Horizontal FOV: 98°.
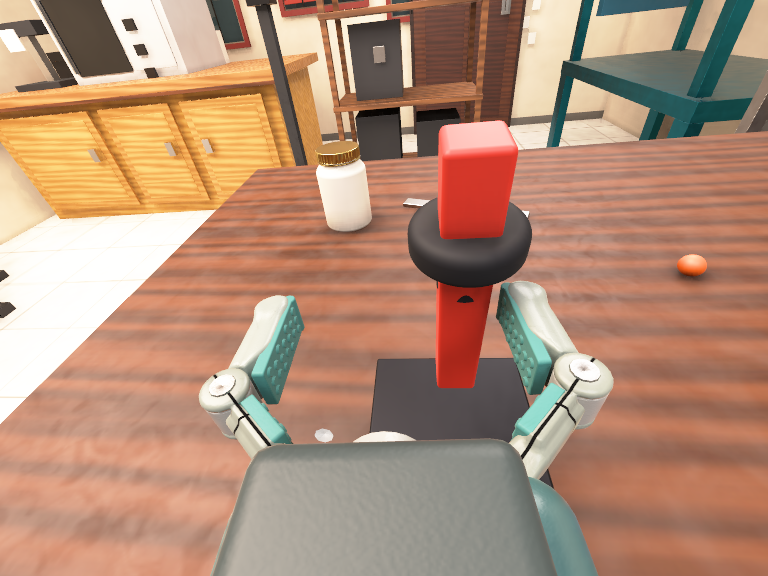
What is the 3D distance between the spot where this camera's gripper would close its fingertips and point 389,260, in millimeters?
378

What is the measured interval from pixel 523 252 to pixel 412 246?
1.26 inches

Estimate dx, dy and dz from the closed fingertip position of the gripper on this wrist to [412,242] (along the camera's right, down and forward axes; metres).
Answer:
(0.004, -0.020, -0.018)

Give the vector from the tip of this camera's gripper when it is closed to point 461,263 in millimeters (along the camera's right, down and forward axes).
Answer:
(17, -12, -27)

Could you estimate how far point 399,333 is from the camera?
1.244 feet

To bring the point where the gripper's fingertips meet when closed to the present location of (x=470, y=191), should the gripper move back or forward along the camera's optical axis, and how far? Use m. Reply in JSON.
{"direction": "back", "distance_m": 0.034}

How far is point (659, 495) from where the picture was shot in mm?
235

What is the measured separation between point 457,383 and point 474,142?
4.48 inches

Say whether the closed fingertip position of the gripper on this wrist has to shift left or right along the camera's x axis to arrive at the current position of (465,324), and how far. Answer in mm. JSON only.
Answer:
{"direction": "right", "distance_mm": 26}

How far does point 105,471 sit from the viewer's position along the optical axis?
28.7cm

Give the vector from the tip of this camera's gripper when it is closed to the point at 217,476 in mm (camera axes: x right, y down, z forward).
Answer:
(-141, 149, 155)

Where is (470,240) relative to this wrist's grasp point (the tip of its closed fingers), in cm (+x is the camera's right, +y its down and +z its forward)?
(2.0, -1.9, -2.4)

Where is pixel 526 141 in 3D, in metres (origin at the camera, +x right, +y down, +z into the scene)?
(1.409, -1.449, 3.314)

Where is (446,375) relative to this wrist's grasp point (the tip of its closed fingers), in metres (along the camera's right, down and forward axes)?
(0.024, 0.035, 0.035)

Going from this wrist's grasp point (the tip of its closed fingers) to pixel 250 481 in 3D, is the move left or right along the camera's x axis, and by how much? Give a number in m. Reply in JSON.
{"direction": "left", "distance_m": 0.019}

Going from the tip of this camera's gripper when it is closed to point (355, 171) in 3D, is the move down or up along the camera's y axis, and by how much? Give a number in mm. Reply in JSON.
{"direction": "up", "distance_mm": 185}

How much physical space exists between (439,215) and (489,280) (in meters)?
0.024

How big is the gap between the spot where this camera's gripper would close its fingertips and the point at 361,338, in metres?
0.266

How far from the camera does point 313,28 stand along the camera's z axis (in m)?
3.357

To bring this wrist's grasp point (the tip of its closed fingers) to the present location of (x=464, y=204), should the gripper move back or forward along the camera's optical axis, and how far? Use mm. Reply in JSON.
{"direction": "back", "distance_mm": 31}
